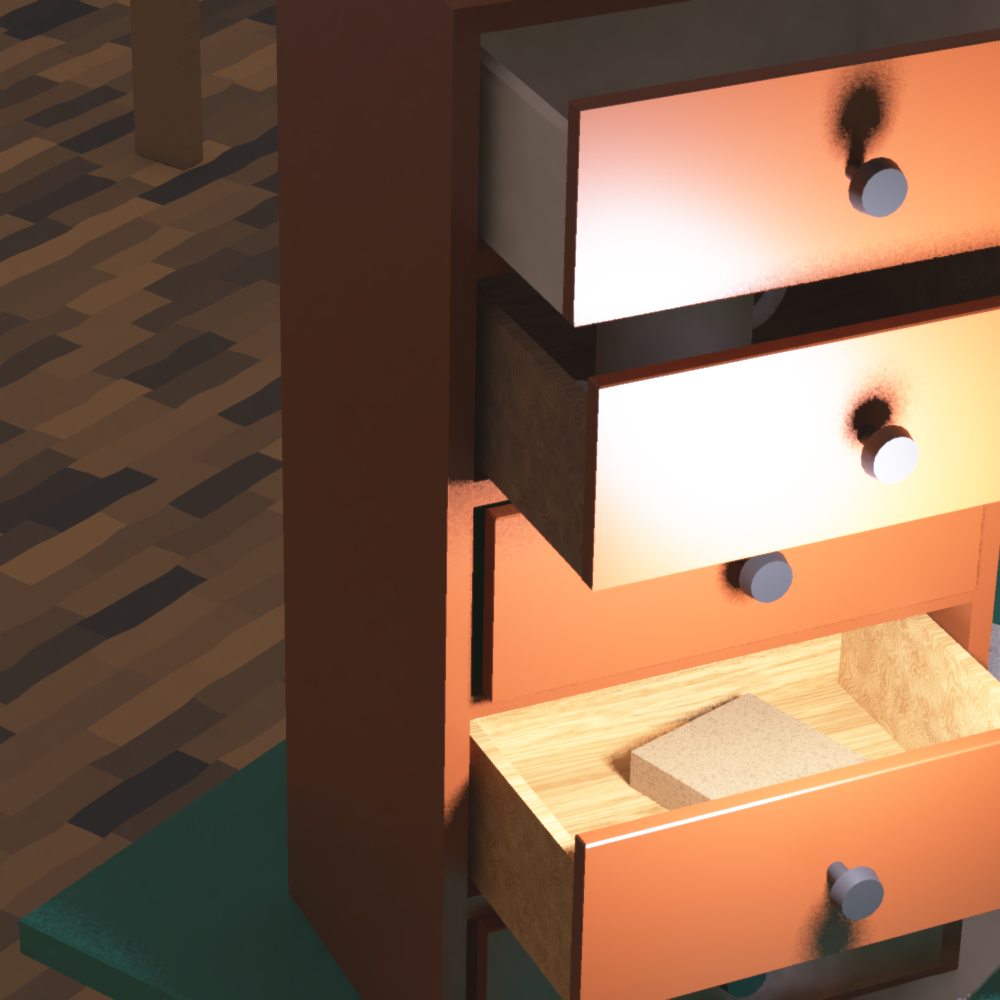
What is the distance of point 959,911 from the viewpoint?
6.119ft

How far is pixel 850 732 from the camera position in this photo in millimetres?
2018

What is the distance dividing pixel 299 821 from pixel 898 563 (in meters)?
0.40

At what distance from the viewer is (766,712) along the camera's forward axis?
1991 millimetres

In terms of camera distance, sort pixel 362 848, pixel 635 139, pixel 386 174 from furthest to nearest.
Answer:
pixel 362 848 → pixel 386 174 → pixel 635 139

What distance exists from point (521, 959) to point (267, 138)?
3.08 meters

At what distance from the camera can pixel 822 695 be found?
205.1 cm

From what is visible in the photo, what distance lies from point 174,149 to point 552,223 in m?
3.19

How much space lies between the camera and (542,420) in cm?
168.7

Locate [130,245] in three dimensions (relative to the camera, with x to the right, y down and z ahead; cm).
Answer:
(-46.8, -32.2, 458.0)

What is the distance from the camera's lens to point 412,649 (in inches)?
72.55

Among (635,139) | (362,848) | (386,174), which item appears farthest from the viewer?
(362,848)

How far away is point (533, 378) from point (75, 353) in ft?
8.80

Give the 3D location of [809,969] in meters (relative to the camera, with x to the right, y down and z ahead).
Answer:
(0.171, 0.259, 1.994)

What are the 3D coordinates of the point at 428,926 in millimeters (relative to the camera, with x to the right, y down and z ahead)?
(-38, 224, 1902)

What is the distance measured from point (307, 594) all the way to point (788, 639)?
271mm

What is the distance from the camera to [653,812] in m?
1.95

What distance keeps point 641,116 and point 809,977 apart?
23.74 inches

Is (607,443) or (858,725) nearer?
(607,443)

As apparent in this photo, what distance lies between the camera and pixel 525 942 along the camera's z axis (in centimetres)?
183.9

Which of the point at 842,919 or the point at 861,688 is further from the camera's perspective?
the point at 861,688

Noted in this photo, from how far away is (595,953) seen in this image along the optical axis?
1770 millimetres

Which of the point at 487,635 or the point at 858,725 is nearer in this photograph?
the point at 487,635
